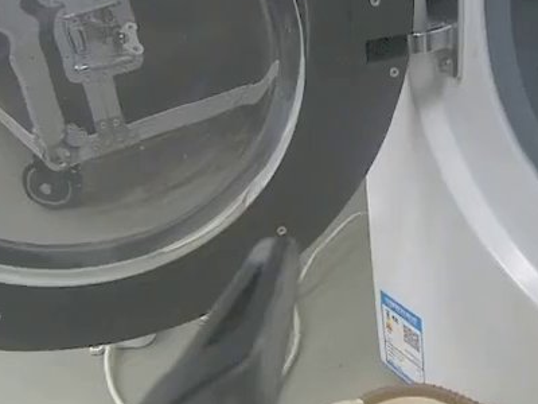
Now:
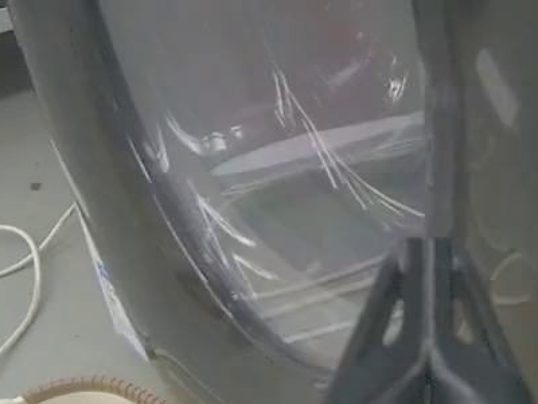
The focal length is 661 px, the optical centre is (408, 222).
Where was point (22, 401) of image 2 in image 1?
[361, 403]
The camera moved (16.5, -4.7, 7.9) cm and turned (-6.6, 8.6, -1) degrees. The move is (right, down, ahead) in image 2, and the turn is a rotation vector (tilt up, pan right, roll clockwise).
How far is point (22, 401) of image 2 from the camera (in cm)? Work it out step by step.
Match in image 1: (361, 403)
Lens distortion: too large to triangulate
Depth ≈ 49.7 cm
